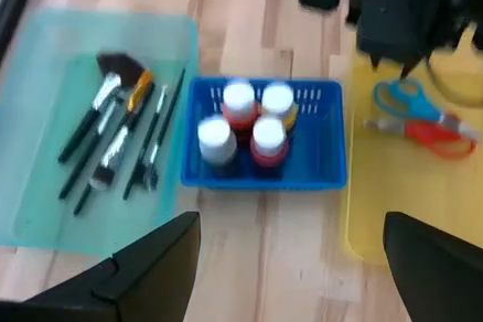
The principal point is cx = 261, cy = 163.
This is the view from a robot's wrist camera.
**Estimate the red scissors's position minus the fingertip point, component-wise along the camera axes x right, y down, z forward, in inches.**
(8.0, -1.5, 11.3)

